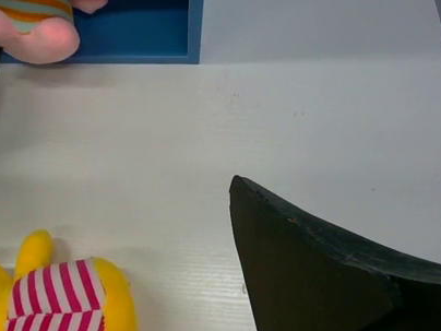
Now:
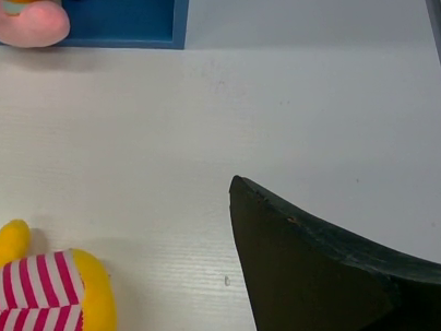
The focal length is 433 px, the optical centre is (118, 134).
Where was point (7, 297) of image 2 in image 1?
[31, 303]
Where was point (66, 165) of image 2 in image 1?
[86, 177]
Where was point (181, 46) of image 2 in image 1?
[196, 60]
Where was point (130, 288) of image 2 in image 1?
[149, 296]
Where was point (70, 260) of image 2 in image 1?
[91, 267]
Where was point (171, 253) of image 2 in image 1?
[190, 262]
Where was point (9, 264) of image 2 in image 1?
[33, 272]
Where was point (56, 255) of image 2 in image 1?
[78, 262]
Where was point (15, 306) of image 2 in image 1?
[40, 311]
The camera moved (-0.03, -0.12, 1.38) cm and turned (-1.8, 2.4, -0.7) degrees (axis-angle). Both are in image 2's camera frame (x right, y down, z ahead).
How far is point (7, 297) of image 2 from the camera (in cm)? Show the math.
Same point in image 1: (31, 303)
Lens distortion: small
Without the rotation = (31, 303) rotated by (1.8, -2.4, 0.7) degrees = (11, 288)
Shift in y = 288 - 297 = -9 px, too small to triangulate
Estimated depth: about 26.7 cm
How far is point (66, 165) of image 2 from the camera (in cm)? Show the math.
Same point in image 1: (86, 177)
Lens distortion: small
Without the rotation = (86, 177) rotated by (1.8, -2.4, 0.7) degrees = (67, 163)
Shift in y = 163 - 165 = -2 px, too small to triangulate
Estimated depth: about 37.8 cm
